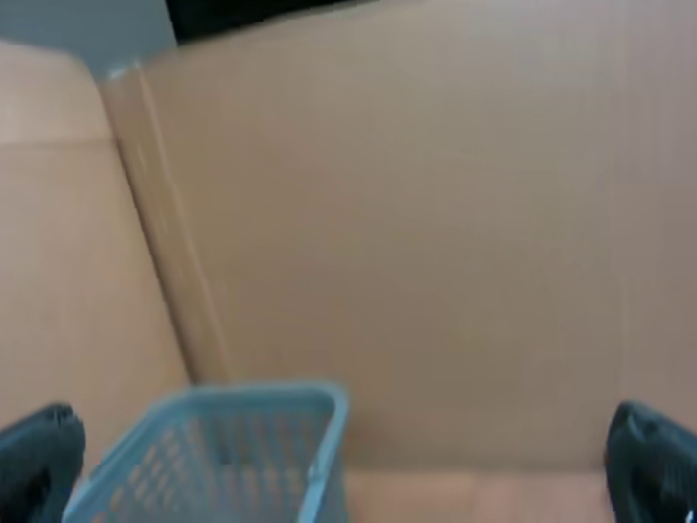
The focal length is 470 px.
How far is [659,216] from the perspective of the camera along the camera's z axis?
615mm

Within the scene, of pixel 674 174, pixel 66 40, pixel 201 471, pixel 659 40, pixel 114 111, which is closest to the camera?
pixel 659 40

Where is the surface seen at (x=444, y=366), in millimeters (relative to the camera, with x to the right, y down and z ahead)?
(154, 169, 767)

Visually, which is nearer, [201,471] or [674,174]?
[674,174]

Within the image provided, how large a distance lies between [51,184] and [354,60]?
472 millimetres

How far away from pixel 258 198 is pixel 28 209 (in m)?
0.322

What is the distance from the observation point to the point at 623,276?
2.135ft

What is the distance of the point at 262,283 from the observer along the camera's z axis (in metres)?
0.806

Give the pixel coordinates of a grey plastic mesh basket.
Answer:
[217,450]

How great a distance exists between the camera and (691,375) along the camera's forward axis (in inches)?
26.47

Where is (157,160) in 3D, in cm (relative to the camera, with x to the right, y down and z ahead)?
(-32.0, -16.8, 78.2)

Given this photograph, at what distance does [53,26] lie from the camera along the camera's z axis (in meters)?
1.106

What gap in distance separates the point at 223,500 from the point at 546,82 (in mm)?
739

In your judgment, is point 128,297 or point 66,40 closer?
point 128,297

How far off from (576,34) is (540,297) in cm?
34.6

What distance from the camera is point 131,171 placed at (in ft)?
2.624

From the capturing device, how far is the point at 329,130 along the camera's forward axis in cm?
68.9

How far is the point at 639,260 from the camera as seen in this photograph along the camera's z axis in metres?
0.639
